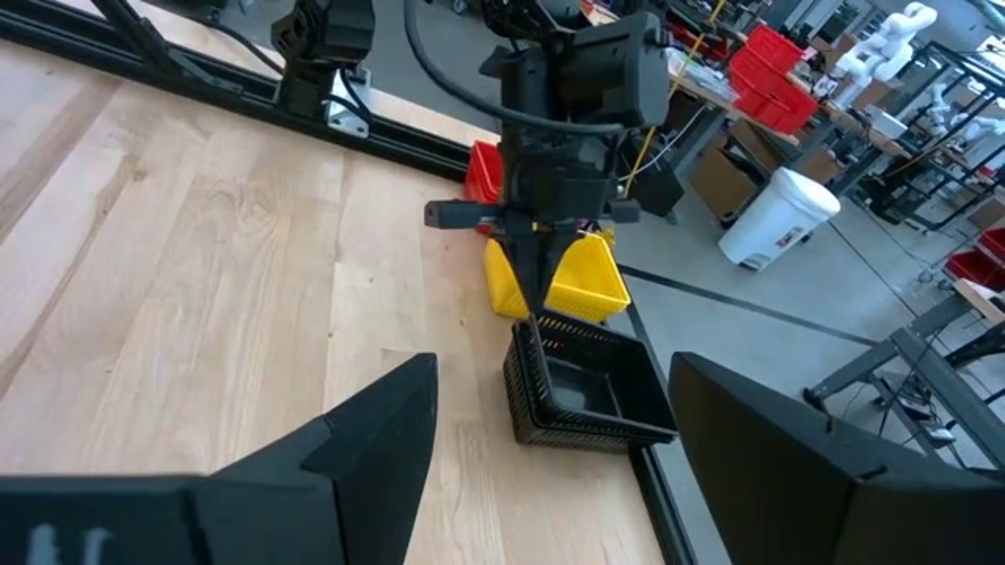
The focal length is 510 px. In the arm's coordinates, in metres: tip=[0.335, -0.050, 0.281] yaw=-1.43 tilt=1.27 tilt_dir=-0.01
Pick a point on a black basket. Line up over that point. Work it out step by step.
Black basket: at (619, 422)
Going straight down, the gripper lands: below the image
Error right in the image ~ 0.202 m
Error up in the image ~ 0.186 m
Image right, in the arm's axes = (cos(yaw), sin(yaw)) = (cos(-1.43), sin(-1.43)) = (0.140, -0.990)
Image up, in the arm's axes = (-sin(yaw), cos(yaw)) = (0.990, 0.140)
Move = error right * image right + error up * image up = 0.202 * (0.140, -0.990) + 0.186 * (0.990, 0.140) = (0.212, -0.174) m
Goal = tip + move = (0.335, -0.050) + (0.212, -0.174) = (0.547, -0.224) m
Length of the move = sqrt(0.212**2 + (-0.174)**2) = 0.274 m
Lined up before the move (within 0.02 m)? 0.274 >= 0.02, so no
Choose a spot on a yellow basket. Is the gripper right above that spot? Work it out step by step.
Yellow basket: at (588, 295)
Going straight down, the gripper lands: below the image
Error right in the image ~ 0.185 m
Error up in the image ~ 0.334 m
Image right, in the arm's axes = (cos(yaw), sin(yaw)) = (cos(-1.43), sin(-1.43)) = (0.140, -0.990)
Image up, in the arm's axes = (-sin(yaw), cos(yaw)) = (0.990, 0.140)
Move = error right * image right + error up * image up = 0.185 * (0.140, -0.990) + 0.334 * (0.990, 0.140) = (0.357, -0.136) m
Goal = tip + move = (0.335, -0.050) + (0.357, -0.136) = (0.692, -0.186) m
Length of the move = sqrt(0.357**2 + (-0.136)**2) = 0.382 m
Lined up (within 0.02 m)? 0.382 >= 0.02, so no
